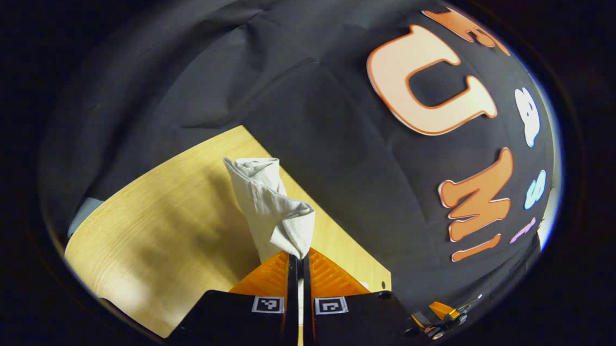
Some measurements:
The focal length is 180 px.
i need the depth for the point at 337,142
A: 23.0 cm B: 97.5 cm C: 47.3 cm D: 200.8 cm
C

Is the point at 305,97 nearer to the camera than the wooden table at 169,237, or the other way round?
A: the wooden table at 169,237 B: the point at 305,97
A

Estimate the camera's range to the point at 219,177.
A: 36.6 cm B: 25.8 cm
A

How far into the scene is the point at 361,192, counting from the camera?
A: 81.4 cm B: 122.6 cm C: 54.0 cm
C

